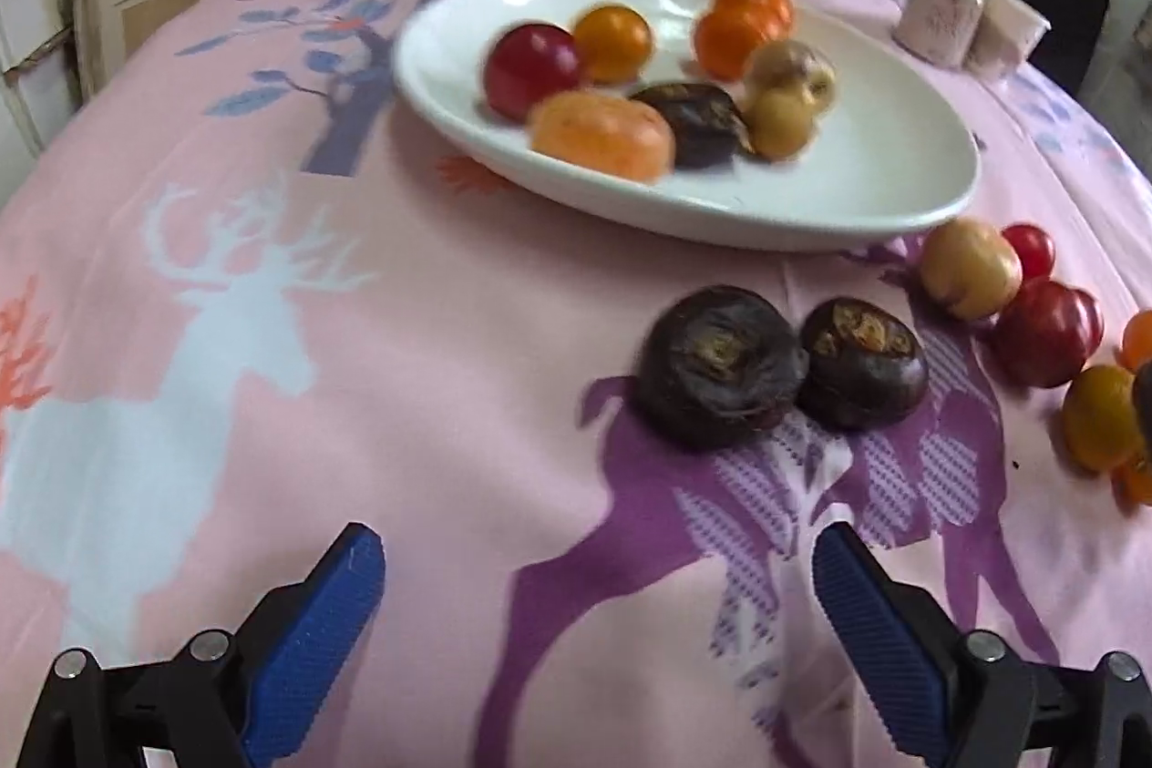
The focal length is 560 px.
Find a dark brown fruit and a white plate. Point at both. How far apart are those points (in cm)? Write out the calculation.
Dark brown fruit: at (724, 363), depth ≈ 13.1 cm
White plate: at (890, 162), depth ≈ 21.2 cm
Offset in the image plane ≈ 13.7 cm
Depth offset = 21.2 - 13.1 = 8.1 cm
Total distance = sqrt(offset in the image plane^2 + depth offset^2) = sqrt(13.7^2 + 8.1^2) = 15.9 cm
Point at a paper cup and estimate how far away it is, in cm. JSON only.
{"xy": [1007, 35], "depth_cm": 30.6}
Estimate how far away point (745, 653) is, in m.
0.110
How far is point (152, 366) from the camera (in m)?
0.129
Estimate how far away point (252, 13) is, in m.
0.303
